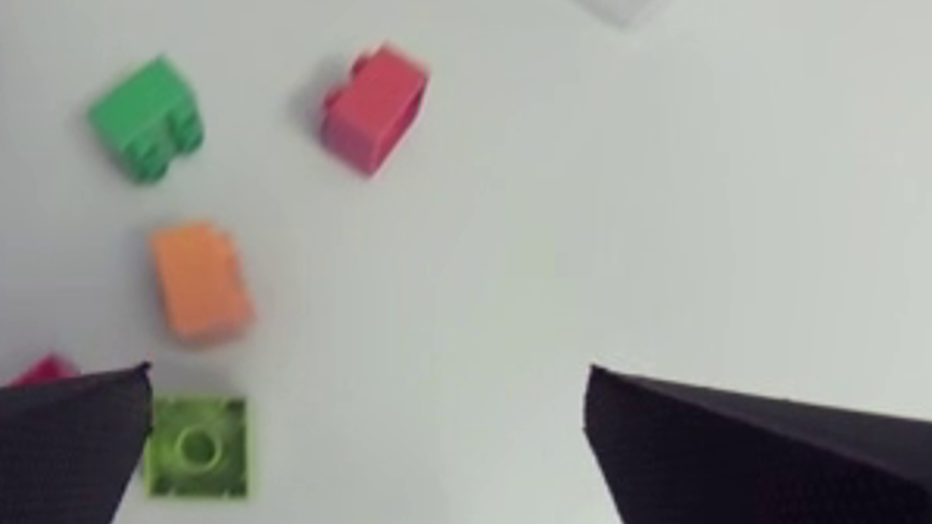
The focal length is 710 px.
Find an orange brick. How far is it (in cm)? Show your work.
Pixel: (207, 304)
Opposite edges: (187, 223), (215, 338)
Span in the image = √((215 − 187)² + (338 − 223)²) = 118 px
True span ≈ 3.5 cm
Distance = focal length × true span ÷ span in the image = 710 × 3.5 ÷ 118 = 21.1 cm
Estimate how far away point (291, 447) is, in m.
0.216
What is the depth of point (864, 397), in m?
0.236
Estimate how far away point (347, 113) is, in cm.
22.2
